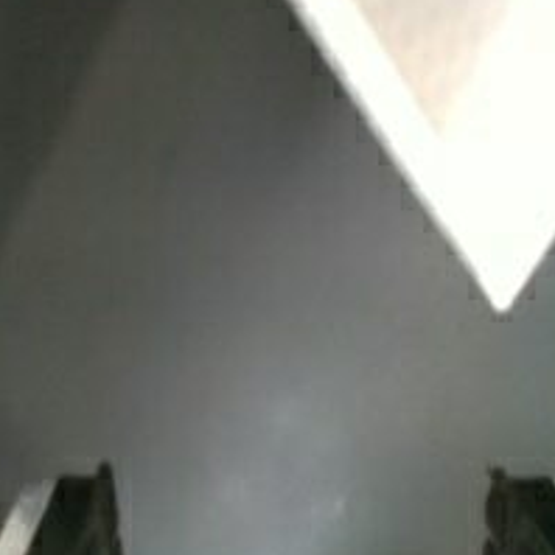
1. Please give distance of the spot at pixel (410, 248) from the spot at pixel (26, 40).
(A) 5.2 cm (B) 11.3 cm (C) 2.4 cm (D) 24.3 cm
B
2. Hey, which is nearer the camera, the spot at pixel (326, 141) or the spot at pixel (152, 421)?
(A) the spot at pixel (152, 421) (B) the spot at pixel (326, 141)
B
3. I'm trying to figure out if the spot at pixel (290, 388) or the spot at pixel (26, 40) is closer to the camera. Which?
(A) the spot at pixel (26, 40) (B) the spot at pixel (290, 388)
A
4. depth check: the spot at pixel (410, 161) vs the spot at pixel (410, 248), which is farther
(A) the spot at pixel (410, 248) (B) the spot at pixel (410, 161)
A
